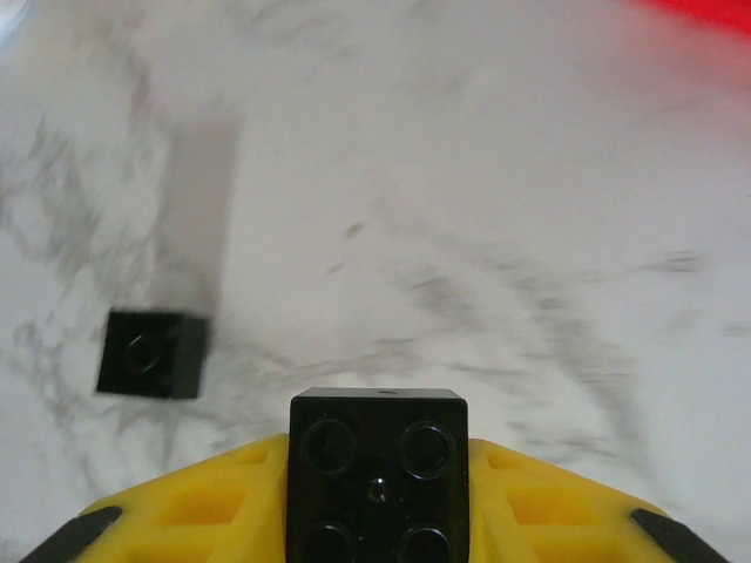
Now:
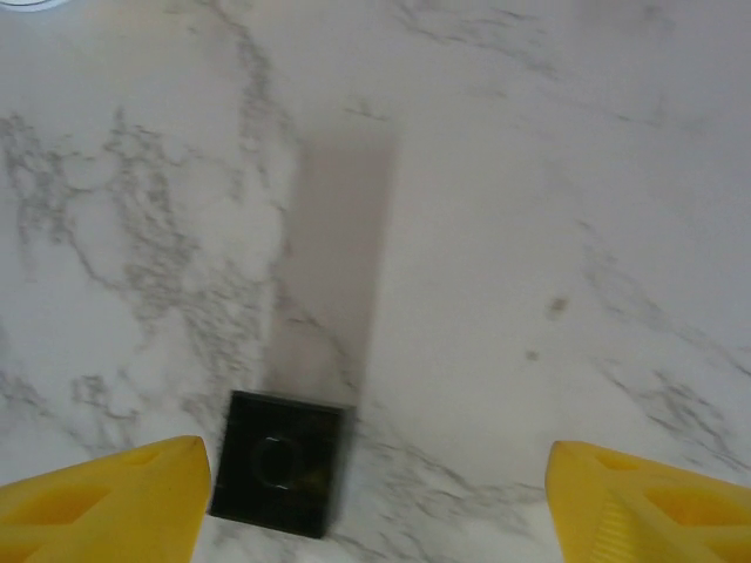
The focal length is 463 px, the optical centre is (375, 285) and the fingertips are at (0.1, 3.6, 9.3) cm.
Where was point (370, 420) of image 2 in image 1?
[224, 327]
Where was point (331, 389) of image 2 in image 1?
[196, 309]
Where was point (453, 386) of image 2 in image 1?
[281, 296]
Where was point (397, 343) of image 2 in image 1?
[241, 270]
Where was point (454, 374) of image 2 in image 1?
[281, 288]
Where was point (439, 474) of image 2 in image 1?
[272, 360]
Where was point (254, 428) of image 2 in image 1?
[125, 334]
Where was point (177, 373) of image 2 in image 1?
[89, 313]
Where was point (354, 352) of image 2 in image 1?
[212, 280]
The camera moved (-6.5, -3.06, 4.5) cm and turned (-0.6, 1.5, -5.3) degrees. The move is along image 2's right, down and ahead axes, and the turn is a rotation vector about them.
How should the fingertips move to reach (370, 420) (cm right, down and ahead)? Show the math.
In image 1: (224, 327)
Lens distortion: small
With the camera's turn undone = (224, 327) rotated by (0.6, -1.5, 5.3) degrees = (208, 308)
Shift in x = 208 − 370 = -162 px
Pixels from centre = 208 − 375 = -167 px
Depth = (focal length × move right − pixels from centre × move ahead) ÷ shift = (463 × (-6.5) − (-167) × 4.5) ÷ (-162) = (-3009.5 − (-751.5)) ÷ (-162) = -2258 ÷ (-162) = 13.9 cm
Right of the camera = (x − centre x) × depth ÷ focal length = (370 − 375) × 13.9 ÷ 463 = -0.2 cm
Down from the camera = (y − centre y) × depth ÷ focal length = (420 − 285) × 13.9 ÷ 463 = 4.1 cm
Offset = (right, down, depth) − fingertips = (-0.2, 4.1, 13.9) − (0.1, 3.6, 9.3) = (-0.3, 0.5, 4.6) cm
Between the fingers? no
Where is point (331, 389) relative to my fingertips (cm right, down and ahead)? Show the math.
In image 1: (196, 309)
Lens distortion: small
With the camera's turn undone = (196, 309) rotated by (0.6, -1.5, 5.3) degrees = (181, 287)
Shift in x = 181 − 331 = -150 px
Pixels from centre = 181 − 375 = -194 px
Depth = (focal length × move right − pixels from centre × move ahead) ÷ shift = (463 × (-6.5) − (-194) × 4.5) ÷ (-150) = (-3009.5 − (-873)) ÷ (-150) = -2136.5 ÷ (-150) = 14.2 cm
Right of the camera = (x − centre x) × depth ÷ focal length = (331 − 375) × 14.2 ÷ 463 = -1.3 cm
Down from the camera = (y − centre y) × depth ÷ focal length = (389 − 285) × 14.2 ÷ 463 = 3.2 cm
Offset = (right, down, depth) − fingertips = (-1.3, 3.2, 14.2) − (0.1, 3.6, 9.3) = (-1.4, -0.4, 4.9) cm
Between the fingers? no
